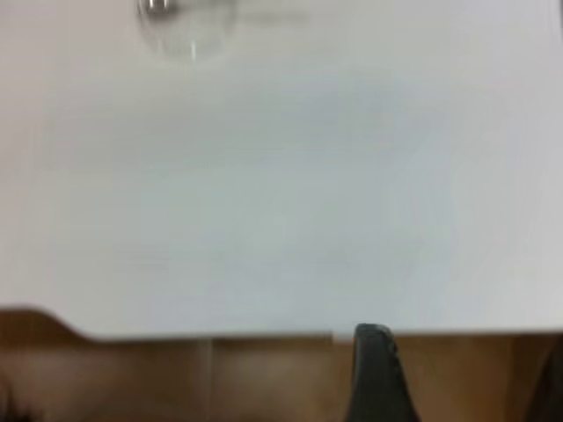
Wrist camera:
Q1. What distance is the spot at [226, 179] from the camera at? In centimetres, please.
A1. 45.4 cm

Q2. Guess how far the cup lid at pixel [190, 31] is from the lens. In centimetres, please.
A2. 47.9 cm

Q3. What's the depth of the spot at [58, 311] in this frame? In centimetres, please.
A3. 43.5 cm

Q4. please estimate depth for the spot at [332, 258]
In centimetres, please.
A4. 43.7 cm

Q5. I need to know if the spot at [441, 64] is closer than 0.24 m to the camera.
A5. no

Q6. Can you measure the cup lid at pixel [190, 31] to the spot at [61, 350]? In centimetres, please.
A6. 29.8 cm

